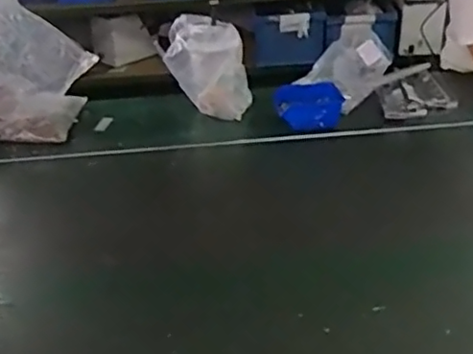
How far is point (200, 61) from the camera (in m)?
1.289
